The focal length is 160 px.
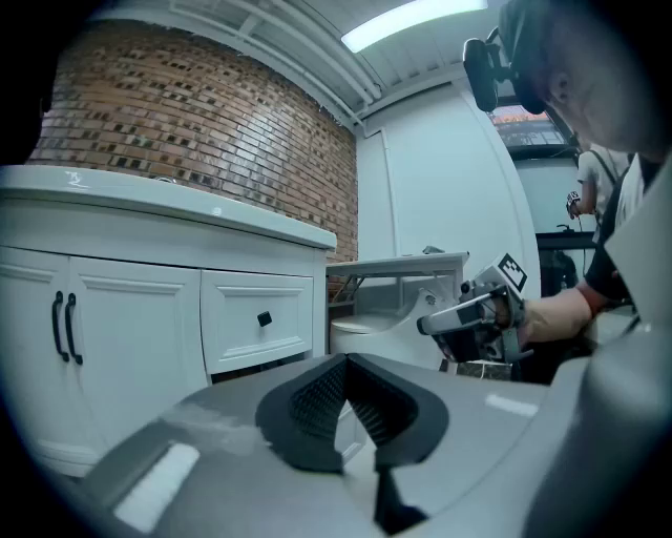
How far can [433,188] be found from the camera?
108.5 centimetres

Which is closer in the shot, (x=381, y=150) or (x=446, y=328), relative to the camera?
(x=446, y=328)

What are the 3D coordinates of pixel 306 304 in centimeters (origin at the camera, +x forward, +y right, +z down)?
(45.3, -9.5, 10.1)

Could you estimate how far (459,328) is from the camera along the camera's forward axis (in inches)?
6.41

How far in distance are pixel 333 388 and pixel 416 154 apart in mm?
1709

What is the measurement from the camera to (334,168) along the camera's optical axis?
127.9 centimetres

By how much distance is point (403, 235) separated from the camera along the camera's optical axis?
1.211 m

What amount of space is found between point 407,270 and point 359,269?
0.221 metres

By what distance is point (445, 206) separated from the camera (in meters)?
1.027

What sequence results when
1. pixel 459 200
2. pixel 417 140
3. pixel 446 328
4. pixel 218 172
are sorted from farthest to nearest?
pixel 417 140 > pixel 459 200 > pixel 218 172 > pixel 446 328

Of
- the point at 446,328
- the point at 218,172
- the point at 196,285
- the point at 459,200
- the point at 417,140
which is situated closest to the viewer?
the point at 446,328

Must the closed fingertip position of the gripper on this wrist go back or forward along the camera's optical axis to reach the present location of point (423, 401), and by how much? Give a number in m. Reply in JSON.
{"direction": "back", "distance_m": 0.063}

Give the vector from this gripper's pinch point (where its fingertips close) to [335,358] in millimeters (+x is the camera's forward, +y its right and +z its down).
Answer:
(-14, -10, 5)

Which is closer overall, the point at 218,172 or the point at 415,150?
the point at 218,172

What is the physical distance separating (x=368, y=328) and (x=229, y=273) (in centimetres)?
63.0

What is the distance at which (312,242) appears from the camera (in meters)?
0.449

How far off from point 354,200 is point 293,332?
1.372 m

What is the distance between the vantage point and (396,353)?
0.648 metres

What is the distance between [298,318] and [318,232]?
256 mm

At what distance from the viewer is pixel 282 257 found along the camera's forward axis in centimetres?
40.6

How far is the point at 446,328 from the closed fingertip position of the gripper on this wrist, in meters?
0.140

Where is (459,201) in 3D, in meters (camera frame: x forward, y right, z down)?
(0.965, 0.904, -0.514)

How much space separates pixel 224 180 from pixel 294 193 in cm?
44.3

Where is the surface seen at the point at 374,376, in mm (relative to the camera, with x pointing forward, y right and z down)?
(75, 19, 57)

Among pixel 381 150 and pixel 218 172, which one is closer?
pixel 218 172

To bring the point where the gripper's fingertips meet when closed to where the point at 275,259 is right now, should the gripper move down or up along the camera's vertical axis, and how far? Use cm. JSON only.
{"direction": "up", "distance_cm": 8.1}

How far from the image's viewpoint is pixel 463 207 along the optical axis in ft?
3.107
